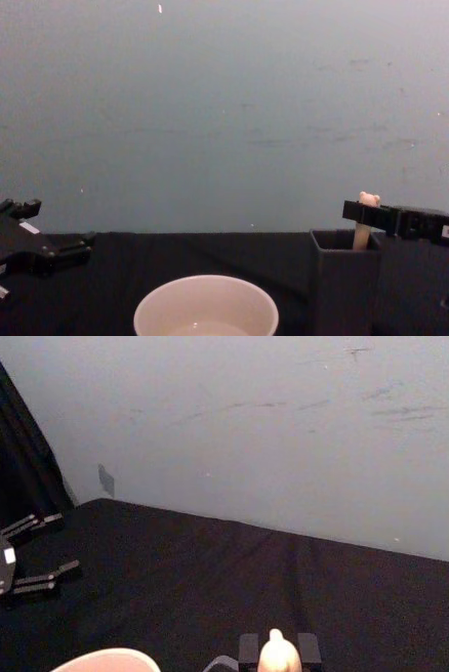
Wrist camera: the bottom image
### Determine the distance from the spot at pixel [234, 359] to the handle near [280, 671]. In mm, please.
About 403 millimetres, straight-line.

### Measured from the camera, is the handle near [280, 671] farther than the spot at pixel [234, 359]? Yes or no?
No

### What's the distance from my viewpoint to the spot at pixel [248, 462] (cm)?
It's roughly 54.1 centimetres from the lens.

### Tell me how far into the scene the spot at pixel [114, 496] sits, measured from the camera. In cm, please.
The depth is 88.1 centimetres.

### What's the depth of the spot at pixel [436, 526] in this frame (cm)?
Around 39.3 centimetres.

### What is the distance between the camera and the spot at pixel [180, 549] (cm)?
The camera is 59.1 centimetres from the spot at pixel [180, 549].

